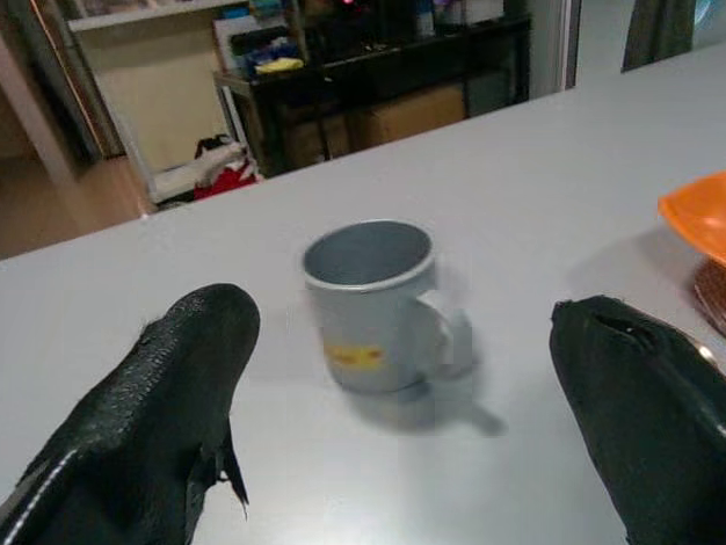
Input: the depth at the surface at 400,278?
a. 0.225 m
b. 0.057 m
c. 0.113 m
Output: a
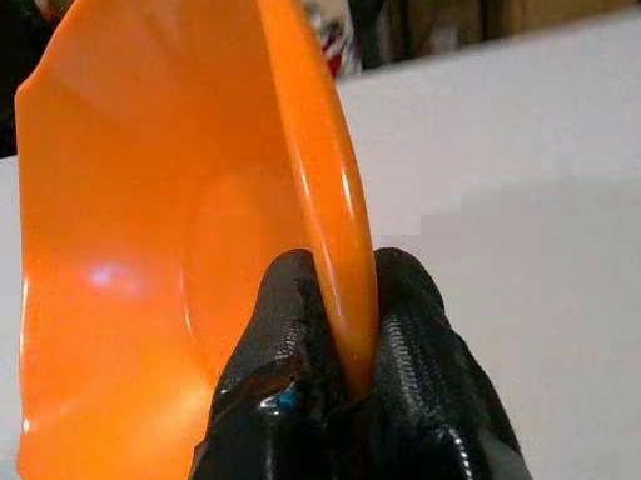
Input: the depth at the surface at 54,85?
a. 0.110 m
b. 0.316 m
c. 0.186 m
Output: c
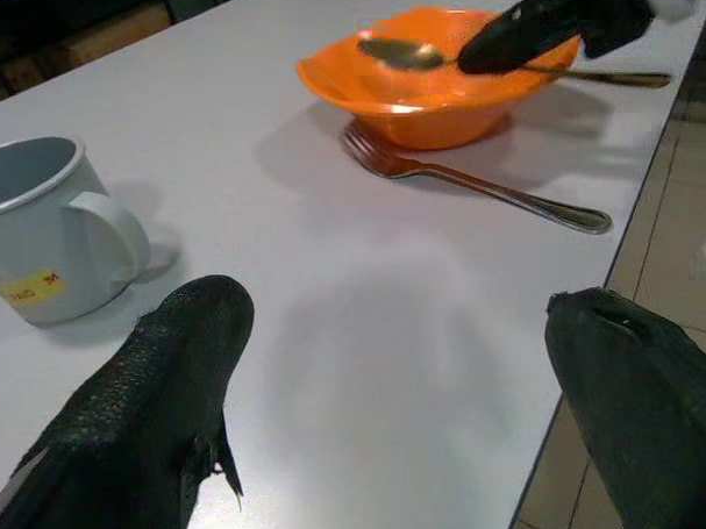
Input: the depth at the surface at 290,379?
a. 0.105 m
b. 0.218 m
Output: b
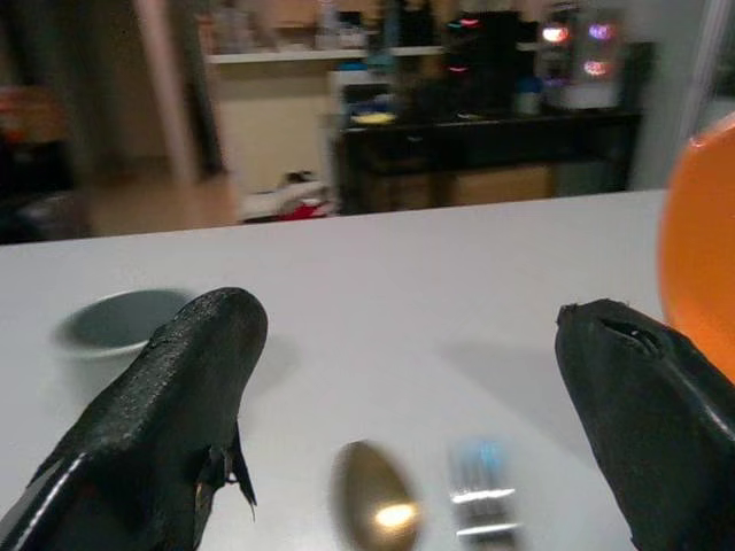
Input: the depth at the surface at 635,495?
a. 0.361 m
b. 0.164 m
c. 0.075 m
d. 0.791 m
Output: c
